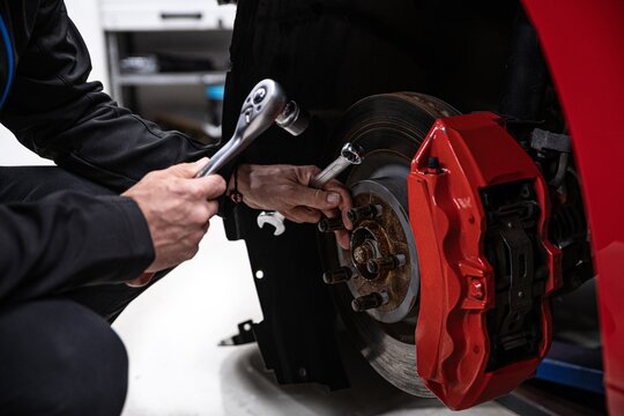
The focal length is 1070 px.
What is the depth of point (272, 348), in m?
1.39
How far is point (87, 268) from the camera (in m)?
1.01
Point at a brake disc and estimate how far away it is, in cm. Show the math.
Pixel: (384, 234)
Endpoints: (384, 377), (386, 95)
Apparent span = √((386 − 384)² + (377 − 95)²) = 282 px
Actual span ≈ 33.0 cm
Depth = focal length × actual span ÷ apparent span = 1070 × 33.0 ÷ 282 = 125.2 cm
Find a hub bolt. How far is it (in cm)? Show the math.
Pixel: (386, 264)
Endpoints: (366, 268), (405, 259)
Apparent span = √((405 − 366)² + (268 − 259)²) = 40 px
Actual span ≈ 4.5 cm
Depth = focal length × actual span ÷ apparent span = 1070 × 4.5 ÷ 40 = 120.4 cm
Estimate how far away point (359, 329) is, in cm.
136.2
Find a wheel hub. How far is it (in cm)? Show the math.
Pixel: (381, 251)
Endpoints: (376, 179), (388, 322)
Apparent span = √((388 − 376)² + (322 − 179)²) = 144 px
Actual span ≈ 16.6 cm
Depth = focal length × actual span ÷ apparent span = 1070 × 16.6 ÷ 144 = 123.3 cm
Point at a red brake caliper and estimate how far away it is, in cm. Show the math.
Pixel: (480, 260)
Endpoints: (475, 114), (484, 399)
Apparent span = √((484 − 475)² + (399 − 114)²) = 285 px
Actual span ≈ 28.1 cm
Depth = focal length × actual span ÷ apparent span = 1070 × 28.1 ÷ 285 = 105.5 cm
